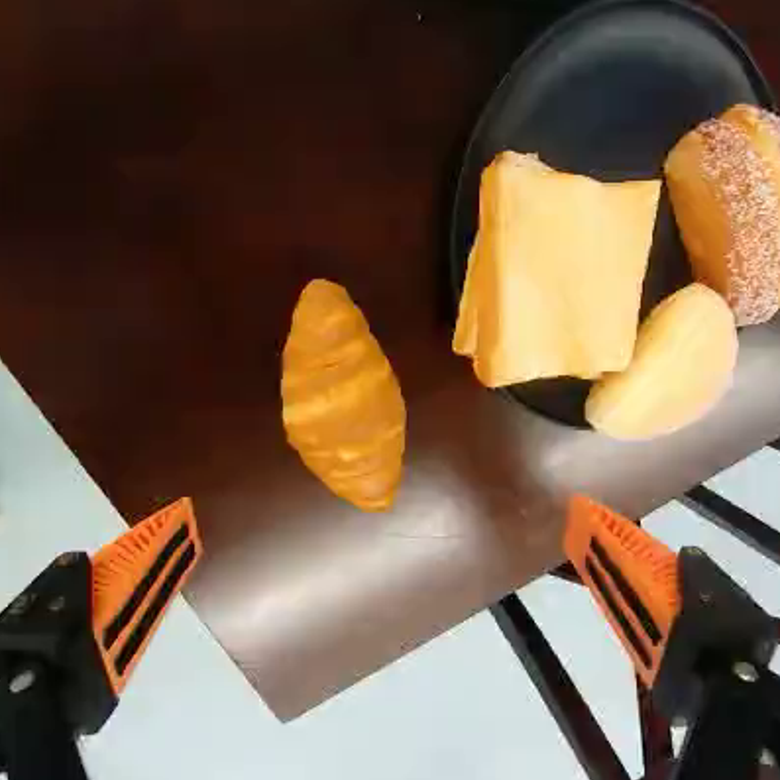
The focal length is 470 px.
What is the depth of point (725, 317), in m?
0.29
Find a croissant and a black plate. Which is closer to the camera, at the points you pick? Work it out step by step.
Croissant: pixel (340, 391), depth ≈ 24.4 cm
Black plate: pixel (637, 67), depth ≈ 27.1 cm
Depths: 24.4 < 27.1
Closer: croissant
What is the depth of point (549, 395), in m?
0.32
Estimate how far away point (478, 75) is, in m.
0.25
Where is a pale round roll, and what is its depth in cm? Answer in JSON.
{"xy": [743, 185], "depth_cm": 26.5}
